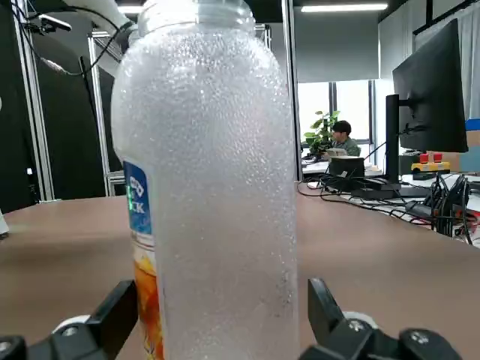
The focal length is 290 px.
| vertical error from the gripper axis to the bottle at pixel (202, 127), wrist view | Up by 79 mm |
| hand lateral shift for the bottle at pixel (202, 127) | Left by 5 mm |
